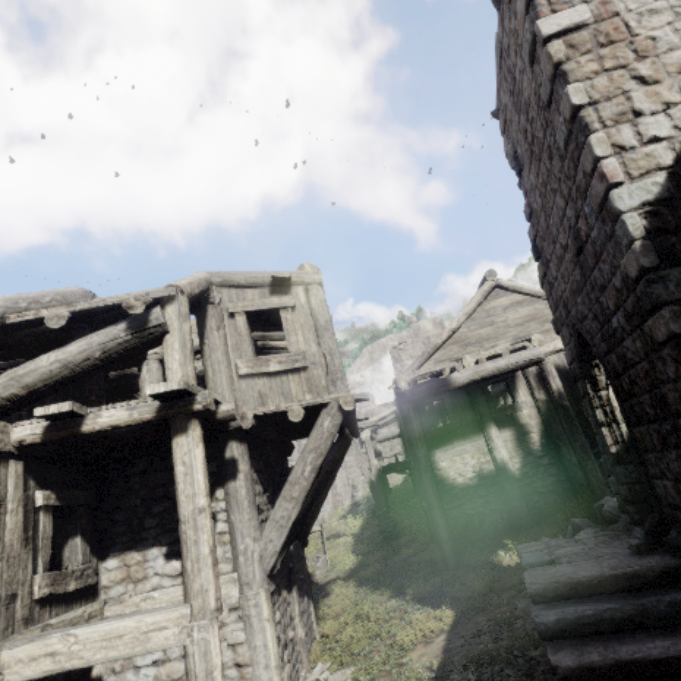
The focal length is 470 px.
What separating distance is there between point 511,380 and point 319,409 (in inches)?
375

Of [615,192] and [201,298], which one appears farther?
[201,298]

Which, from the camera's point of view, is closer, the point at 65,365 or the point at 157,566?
the point at 65,365

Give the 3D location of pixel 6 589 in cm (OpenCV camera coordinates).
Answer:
(-418, 313, 605)

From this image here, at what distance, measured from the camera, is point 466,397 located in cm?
1667

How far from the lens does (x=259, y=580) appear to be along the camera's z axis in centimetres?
793

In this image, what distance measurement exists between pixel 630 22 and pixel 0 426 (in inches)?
401

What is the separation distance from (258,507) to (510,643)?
511 cm

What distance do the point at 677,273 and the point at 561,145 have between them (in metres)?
2.90

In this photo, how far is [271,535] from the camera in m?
8.24

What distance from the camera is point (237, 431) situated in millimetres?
8768

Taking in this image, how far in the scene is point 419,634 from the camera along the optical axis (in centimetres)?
946

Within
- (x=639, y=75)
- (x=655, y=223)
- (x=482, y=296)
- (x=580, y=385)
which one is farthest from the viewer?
(x=482, y=296)

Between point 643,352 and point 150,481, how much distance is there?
8.25 meters

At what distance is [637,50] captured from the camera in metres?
6.20

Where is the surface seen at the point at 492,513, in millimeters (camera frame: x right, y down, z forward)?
(5059, 5703, 15343)

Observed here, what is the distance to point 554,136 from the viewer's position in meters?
7.52

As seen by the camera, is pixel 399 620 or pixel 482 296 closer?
pixel 399 620

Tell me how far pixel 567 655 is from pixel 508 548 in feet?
24.8

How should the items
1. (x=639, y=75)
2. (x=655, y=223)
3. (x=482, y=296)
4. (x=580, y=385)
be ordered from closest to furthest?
1. (x=655, y=223)
2. (x=639, y=75)
3. (x=580, y=385)
4. (x=482, y=296)

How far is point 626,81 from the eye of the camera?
6.15 metres

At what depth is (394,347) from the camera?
40.9 m

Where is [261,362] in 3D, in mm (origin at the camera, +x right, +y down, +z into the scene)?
(-1522, 428, 9196)
